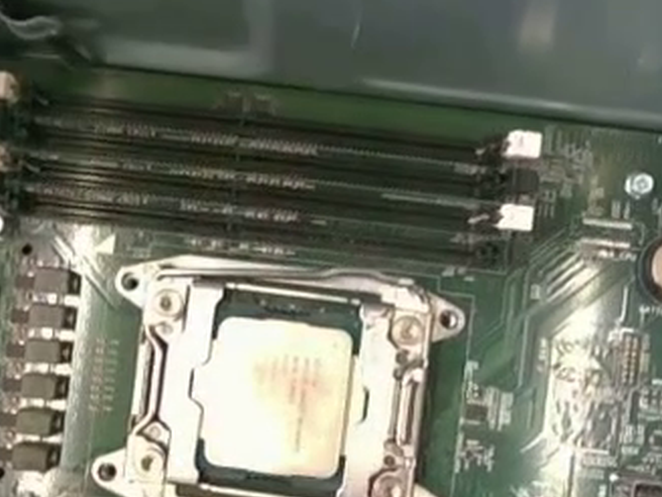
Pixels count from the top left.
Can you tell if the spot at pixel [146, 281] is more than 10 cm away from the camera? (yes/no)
Yes

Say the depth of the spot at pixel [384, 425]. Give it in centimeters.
About 22.9 cm

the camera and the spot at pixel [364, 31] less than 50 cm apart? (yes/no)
Yes

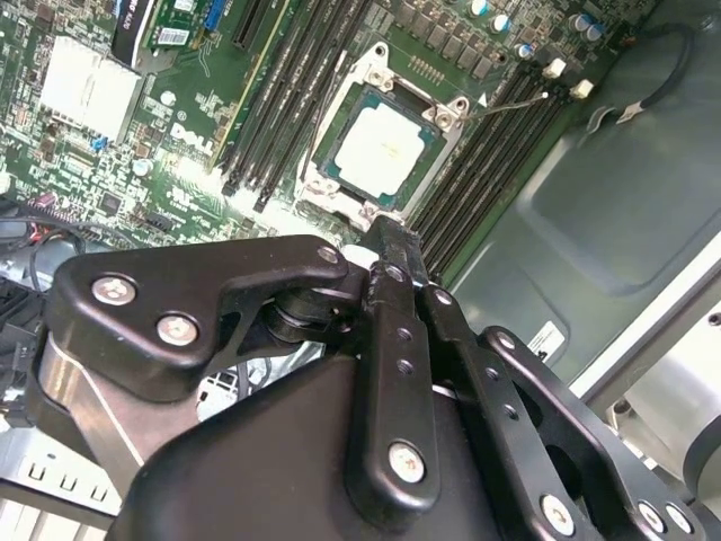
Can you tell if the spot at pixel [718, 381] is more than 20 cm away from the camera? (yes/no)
Yes

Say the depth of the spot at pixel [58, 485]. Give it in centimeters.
About 27.6 cm

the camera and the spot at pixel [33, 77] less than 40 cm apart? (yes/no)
Yes

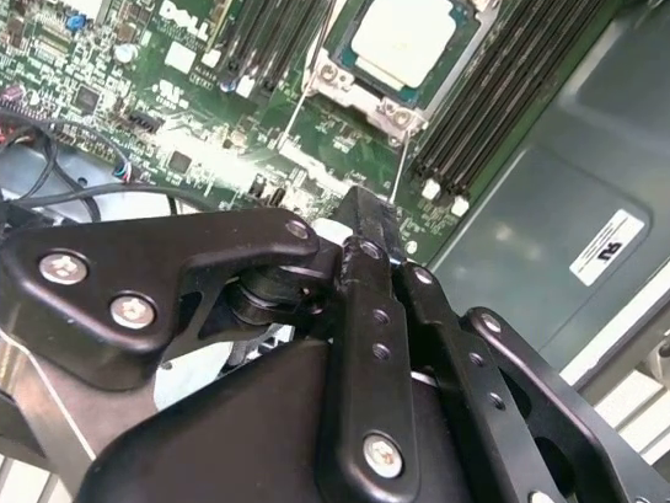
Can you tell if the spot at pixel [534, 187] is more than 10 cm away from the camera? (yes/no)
Yes

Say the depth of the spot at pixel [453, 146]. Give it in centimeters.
About 28.0 cm

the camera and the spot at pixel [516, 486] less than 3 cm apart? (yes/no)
No

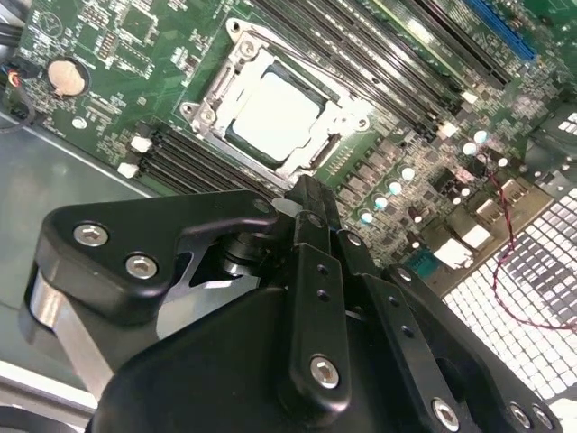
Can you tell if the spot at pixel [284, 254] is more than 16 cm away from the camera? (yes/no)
No

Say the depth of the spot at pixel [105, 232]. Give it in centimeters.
About 7.4 cm

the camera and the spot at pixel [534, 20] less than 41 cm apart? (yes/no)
Yes

